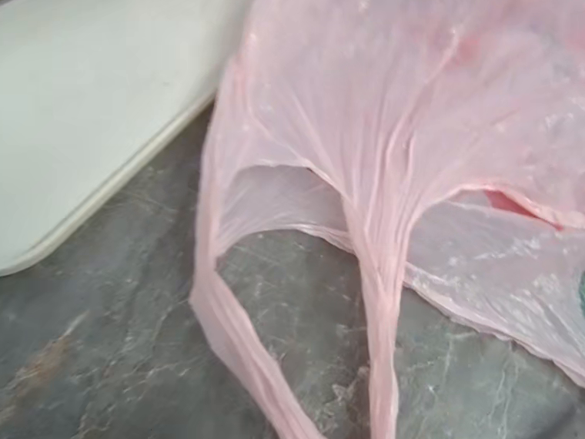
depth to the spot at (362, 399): 219 millimetres
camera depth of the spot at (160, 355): 221 millimetres
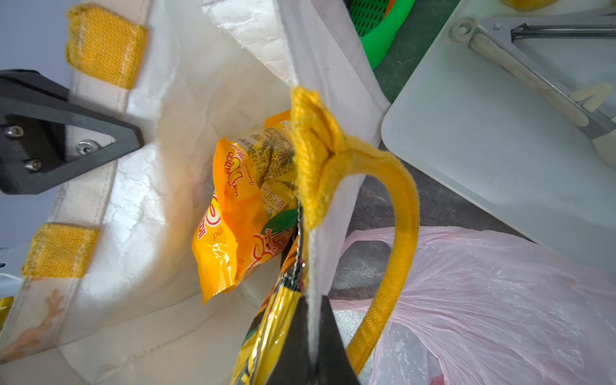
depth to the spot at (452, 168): 239 millimetres
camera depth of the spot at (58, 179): 150 millimetres
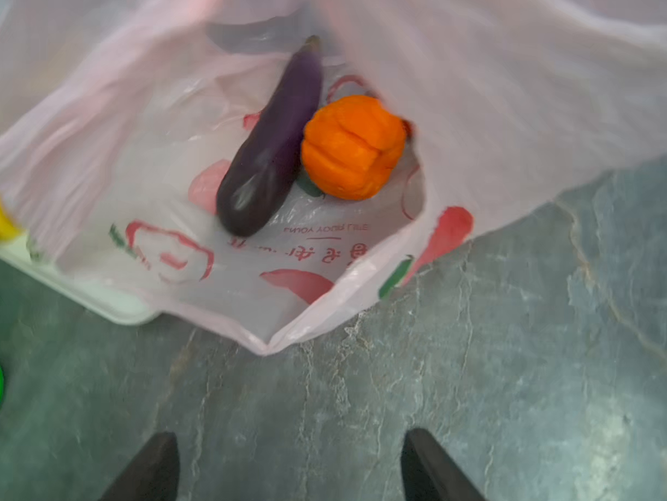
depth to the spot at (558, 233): 268 millimetres
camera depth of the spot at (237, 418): 235 millimetres
